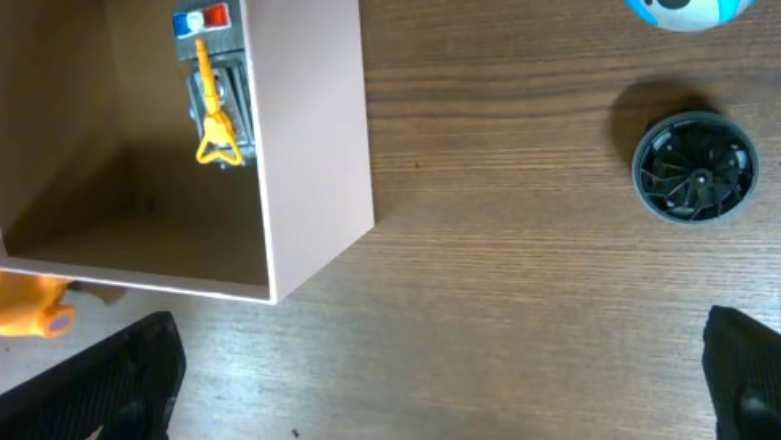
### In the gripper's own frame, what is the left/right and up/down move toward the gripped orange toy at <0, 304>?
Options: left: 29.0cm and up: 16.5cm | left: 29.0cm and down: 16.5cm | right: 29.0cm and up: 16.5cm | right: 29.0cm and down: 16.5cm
left: 29.0cm and down: 16.5cm

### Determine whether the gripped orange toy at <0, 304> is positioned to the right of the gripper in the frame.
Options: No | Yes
No

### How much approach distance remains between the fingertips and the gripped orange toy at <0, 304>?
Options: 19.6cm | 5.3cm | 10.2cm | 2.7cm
19.6cm

